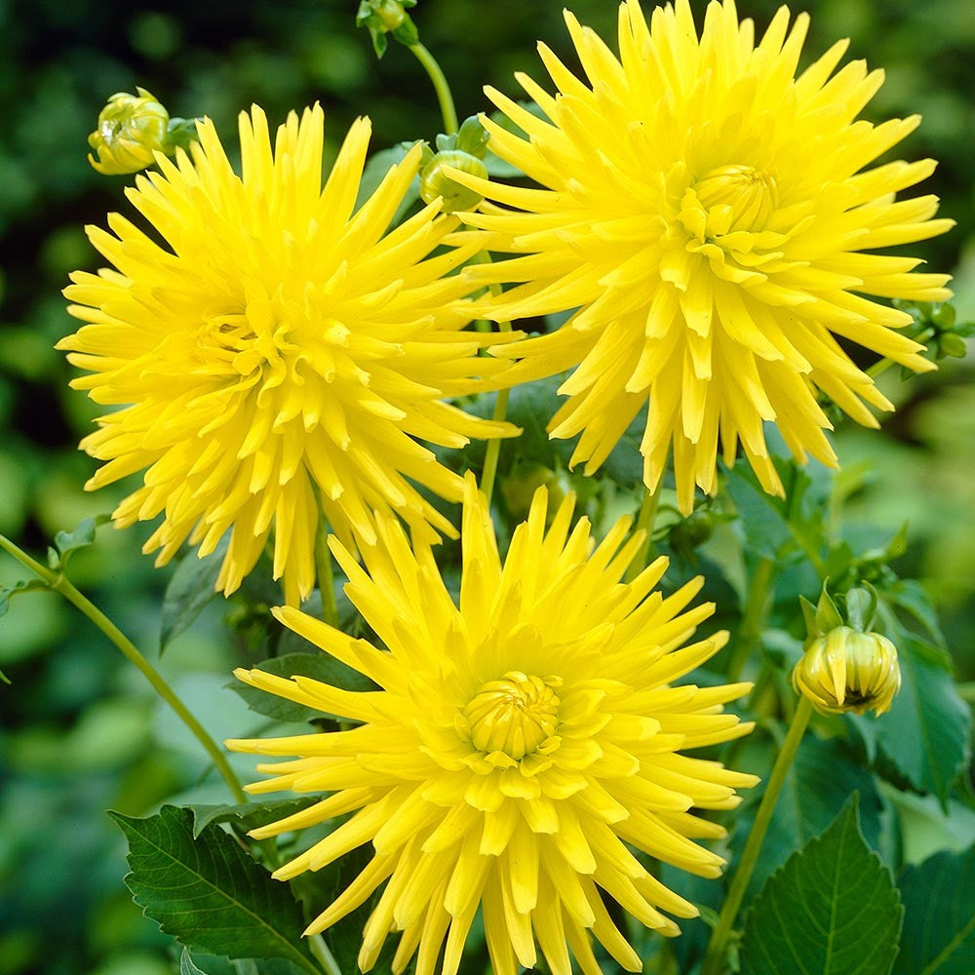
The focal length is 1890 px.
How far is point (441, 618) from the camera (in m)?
0.495
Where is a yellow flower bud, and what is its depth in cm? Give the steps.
Position in the image: (848, 672)
Opposite edges: (793, 672), (900, 672)
Apparent size = 900 − 793 = 107 px
Actual size ≈ 2.8 cm
Depth = focal length × actual size ÷ apparent size = 1890 × 2.8 ÷ 107 = 49.5 cm
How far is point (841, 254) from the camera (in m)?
0.514
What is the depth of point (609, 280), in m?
0.492
